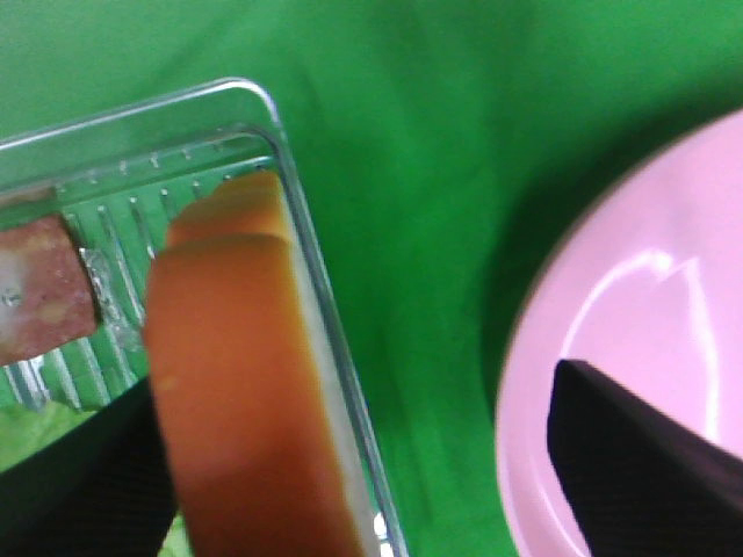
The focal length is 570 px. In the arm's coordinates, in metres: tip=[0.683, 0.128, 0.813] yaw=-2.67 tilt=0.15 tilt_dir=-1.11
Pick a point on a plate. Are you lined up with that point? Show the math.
Plate: pixel (639, 296)
Where the gripper would land: (364, 294)
Error right in the image ≈ 0.091 m
Error up in the image ≈ 0.004 m
Image right, in the arm's axes = (cos(yaw), sin(yaw)) = (cos(-2.67), sin(-2.67)) = (-0.891, -0.454)
Image up, in the arm's axes = (-sin(yaw), cos(yaw)) = (0.454, -0.891)
Move = error right · image right + error up · image up = 0.091 · (-0.891, -0.454) + 0.004 · (0.454, -0.891) = (-0.079, -0.045) m
New position = tip + move = (0.683, 0.128) + (-0.079, -0.045) = (0.604, 0.083) m
Distance to move = √((-0.079)² + (-0.045)²) = 0.091 m
Lined up (within 0.02 m)? 0.091 ≥ 0.02, so no
